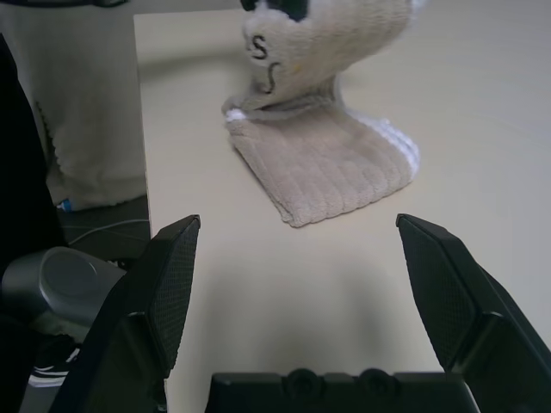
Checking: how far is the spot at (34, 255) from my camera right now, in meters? 0.353 m
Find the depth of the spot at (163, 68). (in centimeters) 47.8 cm
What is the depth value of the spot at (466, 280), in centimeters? 8.5 cm
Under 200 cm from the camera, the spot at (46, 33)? Yes
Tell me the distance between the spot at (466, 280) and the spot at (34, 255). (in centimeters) 40.2 cm
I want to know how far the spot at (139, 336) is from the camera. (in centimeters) 8.1 cm
